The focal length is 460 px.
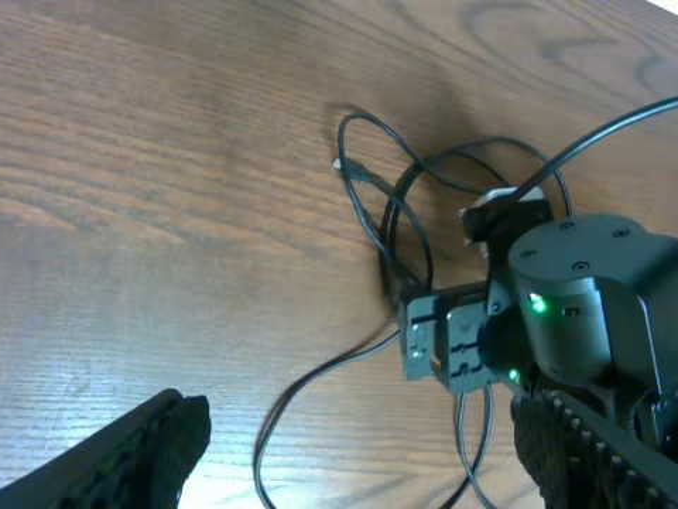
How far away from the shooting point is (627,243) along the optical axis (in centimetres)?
18.3

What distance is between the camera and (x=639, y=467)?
0.206ft

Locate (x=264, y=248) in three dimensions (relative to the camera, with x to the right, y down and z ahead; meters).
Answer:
(-0.057, -0.005, 0.365)

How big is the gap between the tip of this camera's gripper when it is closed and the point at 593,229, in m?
0.16

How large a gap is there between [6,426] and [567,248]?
1.163 ft

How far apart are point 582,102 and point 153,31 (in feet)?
1.39

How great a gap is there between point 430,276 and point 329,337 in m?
0.10

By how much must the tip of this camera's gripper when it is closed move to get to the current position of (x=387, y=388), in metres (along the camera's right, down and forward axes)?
(0.038, 0.082, 0.301)

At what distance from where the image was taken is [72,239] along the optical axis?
1.059 ft

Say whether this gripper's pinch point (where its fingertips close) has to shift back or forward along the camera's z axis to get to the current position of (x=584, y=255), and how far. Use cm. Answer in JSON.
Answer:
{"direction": "forward", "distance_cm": 9.4}

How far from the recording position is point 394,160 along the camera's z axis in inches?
15.95

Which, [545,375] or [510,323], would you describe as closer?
[545,375]

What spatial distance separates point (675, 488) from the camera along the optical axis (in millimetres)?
57

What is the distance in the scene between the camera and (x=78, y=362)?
322 mm

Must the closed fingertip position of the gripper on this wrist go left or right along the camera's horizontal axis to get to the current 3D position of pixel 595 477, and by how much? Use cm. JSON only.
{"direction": "right", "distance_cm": 3.9}

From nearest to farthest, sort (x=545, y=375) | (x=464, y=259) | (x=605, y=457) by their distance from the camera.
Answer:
(x=605, y=457) < (x=545, y=375) < (x=464, y=259)

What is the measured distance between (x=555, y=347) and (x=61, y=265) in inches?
12.23

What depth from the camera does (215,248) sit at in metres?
0.35

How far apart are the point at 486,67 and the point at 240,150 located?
0.841 feet

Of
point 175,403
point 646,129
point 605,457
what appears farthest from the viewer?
point 646,129

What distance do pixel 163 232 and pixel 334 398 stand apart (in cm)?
18.7

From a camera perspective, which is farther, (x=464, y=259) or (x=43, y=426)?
(x=464, y=259)

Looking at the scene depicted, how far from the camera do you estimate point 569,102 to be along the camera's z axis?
1.561 ft

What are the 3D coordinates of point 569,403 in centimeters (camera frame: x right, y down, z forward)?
(4.4, 2.8, 8.4)

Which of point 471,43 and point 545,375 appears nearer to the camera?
point 545,375

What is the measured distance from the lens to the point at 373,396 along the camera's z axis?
39.2 centimetres

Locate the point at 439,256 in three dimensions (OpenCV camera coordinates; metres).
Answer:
(0.093, 0.002, 0.417)
